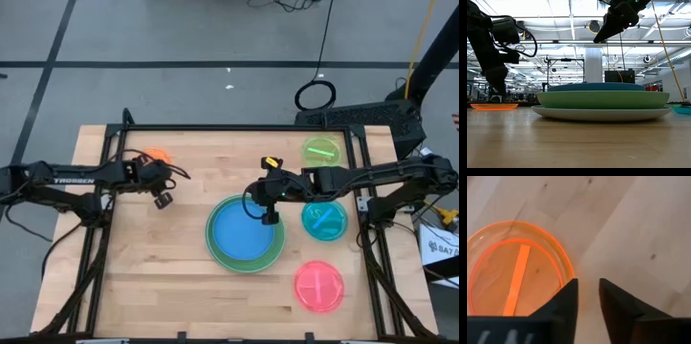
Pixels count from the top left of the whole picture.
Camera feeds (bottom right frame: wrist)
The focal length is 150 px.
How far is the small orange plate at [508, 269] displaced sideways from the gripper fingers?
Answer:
3.2 in to the left
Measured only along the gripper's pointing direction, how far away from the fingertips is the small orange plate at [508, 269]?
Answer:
around 2.0 in
